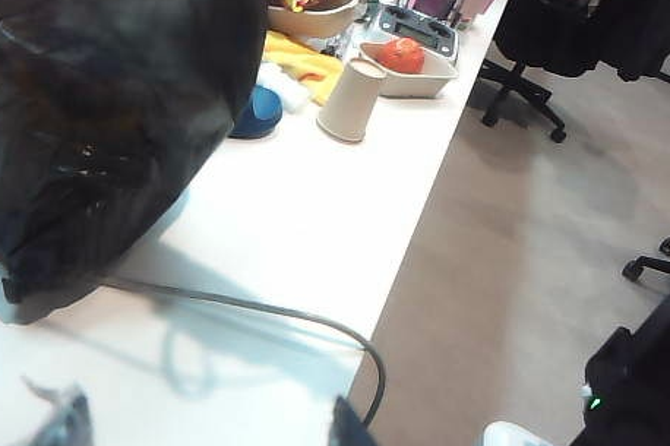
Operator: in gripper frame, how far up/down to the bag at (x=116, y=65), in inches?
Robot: down: 3.4in
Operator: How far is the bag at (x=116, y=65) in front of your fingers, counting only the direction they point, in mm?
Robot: 361mm
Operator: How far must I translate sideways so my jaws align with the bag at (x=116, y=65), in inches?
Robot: left: 4.0in
